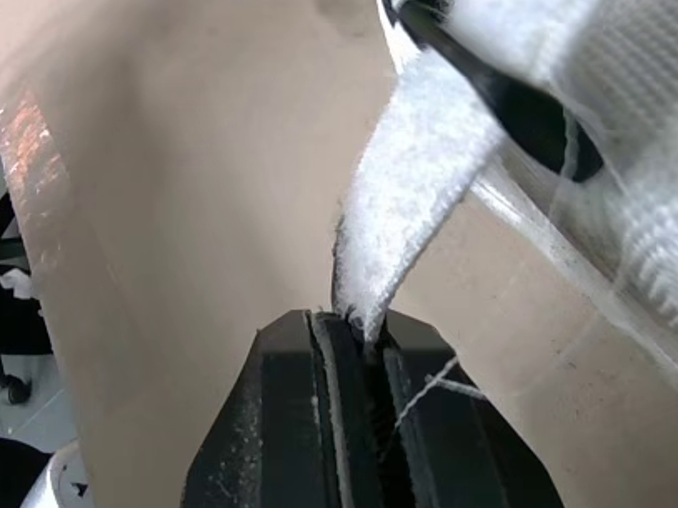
[request] What distance separates point (452, 194) from the camera?
[reply] about 71 mm
[request] Can you tell how far point (30, 142) is from the camera?
[reply] about 276 mm
[request] Find the distance between point (432, 467) and point (30, 142).
[reply] about 267 mm
[request] Give me the depth of point (538, 74).
[reply] about 68 mm
[request] Looking at this photo, what's the depth of point (432, 467)?
[reply] about 62 mm
